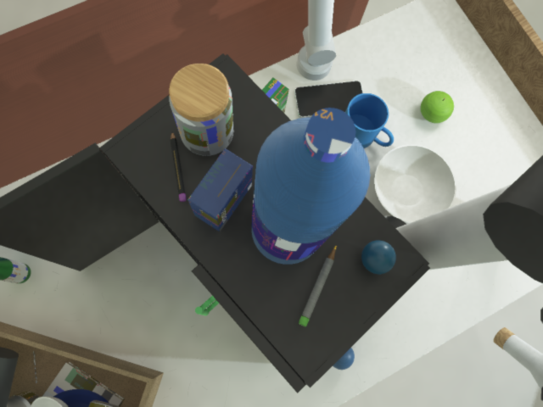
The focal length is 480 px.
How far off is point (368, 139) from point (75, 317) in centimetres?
70.7

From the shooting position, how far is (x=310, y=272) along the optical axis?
1.919 feet

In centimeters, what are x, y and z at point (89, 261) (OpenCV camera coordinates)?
(-36.6, 11.7, 97.3)

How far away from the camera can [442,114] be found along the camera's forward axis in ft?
3.50

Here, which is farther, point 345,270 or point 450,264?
point 450,264

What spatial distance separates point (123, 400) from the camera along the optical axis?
36.70 inches

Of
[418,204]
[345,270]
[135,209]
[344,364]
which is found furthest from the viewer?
[418,204]

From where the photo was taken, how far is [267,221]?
0.41 meters

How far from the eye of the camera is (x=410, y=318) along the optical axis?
1.01 meters

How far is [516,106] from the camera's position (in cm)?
114.4

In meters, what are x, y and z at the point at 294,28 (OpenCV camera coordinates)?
(0.074, -0.553, 1.529)

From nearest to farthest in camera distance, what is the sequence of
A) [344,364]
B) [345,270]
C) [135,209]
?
[345,270], [135,209], [344,364]

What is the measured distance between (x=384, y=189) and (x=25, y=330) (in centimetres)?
79.3

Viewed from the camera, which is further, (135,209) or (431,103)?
(431,103)

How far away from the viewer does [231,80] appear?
0.64 meters

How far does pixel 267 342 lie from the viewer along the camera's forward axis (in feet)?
1.84

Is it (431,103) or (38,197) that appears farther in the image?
(431,103)

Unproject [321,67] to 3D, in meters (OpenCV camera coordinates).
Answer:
(0.113, -0.310, 1.101)

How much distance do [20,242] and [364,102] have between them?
718 millimetres

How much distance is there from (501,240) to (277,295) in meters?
0.25

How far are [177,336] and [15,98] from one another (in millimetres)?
703

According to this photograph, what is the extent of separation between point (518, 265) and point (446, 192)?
610 mm

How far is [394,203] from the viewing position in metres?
1.06
